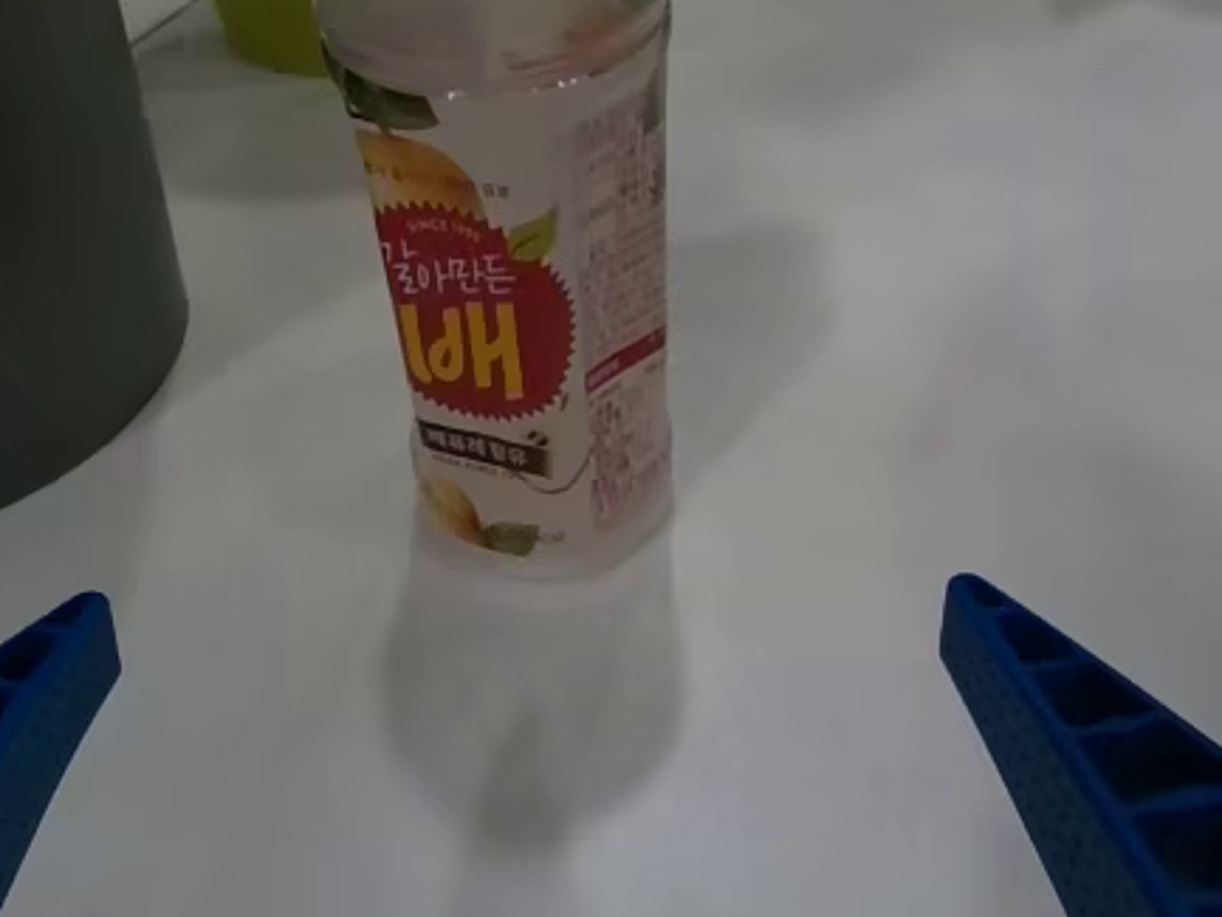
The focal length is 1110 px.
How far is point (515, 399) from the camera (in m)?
0.240
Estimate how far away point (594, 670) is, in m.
0.263
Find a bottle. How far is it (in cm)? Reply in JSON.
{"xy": [495, 21], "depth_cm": 18.7}
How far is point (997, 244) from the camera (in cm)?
37.4
